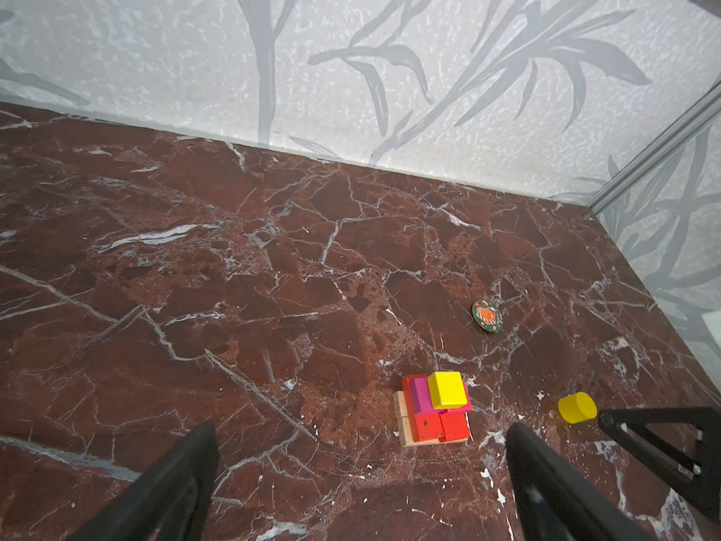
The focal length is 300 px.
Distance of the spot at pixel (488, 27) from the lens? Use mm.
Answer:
The camera is 451 mm from the spot at pixel (488, 27).
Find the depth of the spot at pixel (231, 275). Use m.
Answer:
About 0.367 m.
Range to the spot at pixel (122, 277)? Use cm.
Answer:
Somewhere near 32.8 cm.
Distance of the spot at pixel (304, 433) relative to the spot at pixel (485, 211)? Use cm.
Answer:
Around 50.1 cm.
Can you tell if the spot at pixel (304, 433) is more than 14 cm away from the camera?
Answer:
Yes
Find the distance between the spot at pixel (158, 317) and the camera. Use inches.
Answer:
The depth is 12.5 in.
